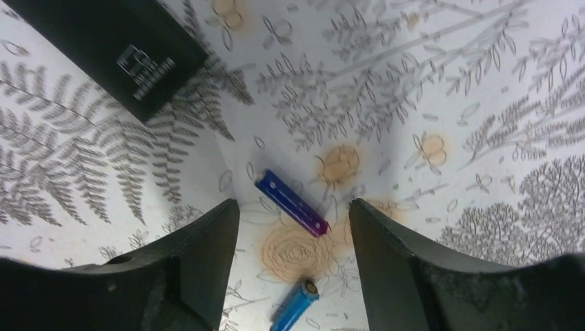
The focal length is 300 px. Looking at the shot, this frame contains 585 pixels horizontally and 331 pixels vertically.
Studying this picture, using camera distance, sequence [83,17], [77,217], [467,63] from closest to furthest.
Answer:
[83,17] < [467,63] < [77,217]

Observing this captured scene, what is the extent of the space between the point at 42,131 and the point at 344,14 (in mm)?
141

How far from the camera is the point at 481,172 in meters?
0.148

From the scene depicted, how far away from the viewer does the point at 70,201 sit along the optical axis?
0.148m

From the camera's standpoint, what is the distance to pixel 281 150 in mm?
140

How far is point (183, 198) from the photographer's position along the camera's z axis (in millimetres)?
149

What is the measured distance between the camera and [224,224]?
0.125 meters

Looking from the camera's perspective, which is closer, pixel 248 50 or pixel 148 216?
pixel 248 50

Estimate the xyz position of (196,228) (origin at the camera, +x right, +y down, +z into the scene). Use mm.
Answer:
(-34, 21, 103)

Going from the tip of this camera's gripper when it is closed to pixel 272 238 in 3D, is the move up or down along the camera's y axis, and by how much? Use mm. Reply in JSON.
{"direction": "down", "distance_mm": 19}

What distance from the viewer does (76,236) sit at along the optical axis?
0.156 m

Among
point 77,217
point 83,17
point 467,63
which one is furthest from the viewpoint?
point 77,217

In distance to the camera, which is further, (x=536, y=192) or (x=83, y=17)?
(x=536, y=192)

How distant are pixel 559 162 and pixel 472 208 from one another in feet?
0.150

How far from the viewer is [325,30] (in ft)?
0.391

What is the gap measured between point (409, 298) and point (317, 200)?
0.080 meters

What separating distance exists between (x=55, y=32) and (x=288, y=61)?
3.34 inches

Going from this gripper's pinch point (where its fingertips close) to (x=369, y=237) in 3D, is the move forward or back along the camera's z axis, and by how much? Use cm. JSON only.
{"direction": "back", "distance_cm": 3.4}

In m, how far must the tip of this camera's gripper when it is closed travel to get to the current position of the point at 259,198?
0.018

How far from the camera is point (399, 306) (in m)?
0.082

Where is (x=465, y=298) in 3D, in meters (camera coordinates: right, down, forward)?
(0.029, 0.022, 0.051)

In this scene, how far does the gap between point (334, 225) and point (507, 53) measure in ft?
0.361

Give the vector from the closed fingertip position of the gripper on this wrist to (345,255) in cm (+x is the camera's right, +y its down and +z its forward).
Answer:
(2.9, 3.0, 1.7)

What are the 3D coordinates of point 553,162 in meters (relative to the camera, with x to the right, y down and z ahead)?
(0.128, -0.003, 0.146)

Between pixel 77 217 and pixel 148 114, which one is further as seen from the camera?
pixel 77 217

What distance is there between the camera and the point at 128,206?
0.491 feet

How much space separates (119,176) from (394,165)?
0.437ft
